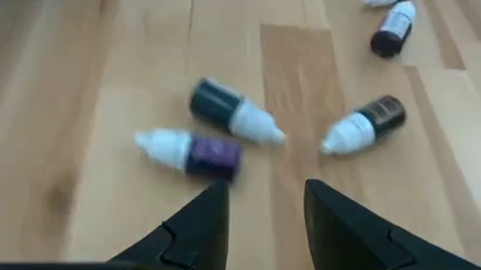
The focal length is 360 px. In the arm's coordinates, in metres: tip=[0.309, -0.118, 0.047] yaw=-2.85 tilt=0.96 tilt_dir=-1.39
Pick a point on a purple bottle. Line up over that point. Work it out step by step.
Purple bottle: at (192, 150)
Where the gripper would land: (242, 248)
Offset right in the picture ≈ -0.025 m
Offset up in the picture ≈ 0.035 m
Picture right, in the arm's axes = (cos(yaw), sin(yaw)) = (cos(-2.85), sin(-2.85)) = (-0.958, -0.287)
Picture up, in the arm's axes = (-sin(yaw), cos(yaw)) = (0.287, -0.958)
Move = offset right · picture right + offset up · picture up = -0.025 · (-0.958, -0.287) + 0.035 · (0.287, -0.958) = (0.034, -0.026) m
Goal = tip + move = (0.309, -0.118) + (0.034, -0.026) = (0.343, -0.144) m
Length of the move = √(0.034² + (-0.026)²) = 0.043 m
Lined up already (within 0.02 m)? 0.043 ≥ 0.02, so no
